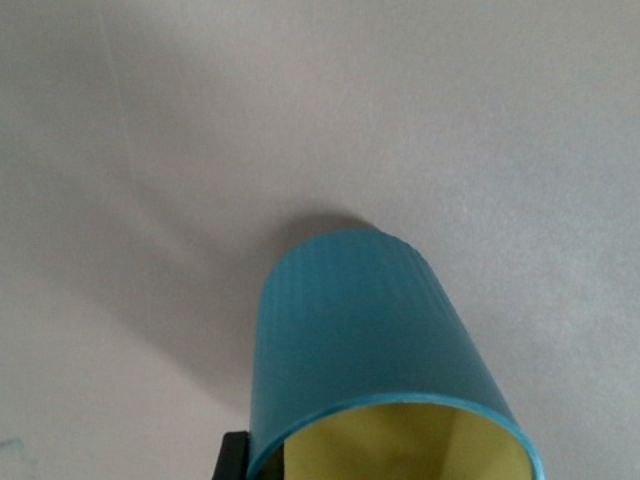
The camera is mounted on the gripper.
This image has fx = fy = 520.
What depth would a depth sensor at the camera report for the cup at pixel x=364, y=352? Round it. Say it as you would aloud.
thirteen centimetres

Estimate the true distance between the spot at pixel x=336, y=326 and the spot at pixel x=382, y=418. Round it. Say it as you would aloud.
seven centimetres

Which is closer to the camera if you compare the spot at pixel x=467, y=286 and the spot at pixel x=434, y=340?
the spot at pixel x=434, y=340

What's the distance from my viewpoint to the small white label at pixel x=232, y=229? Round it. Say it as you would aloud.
not visible

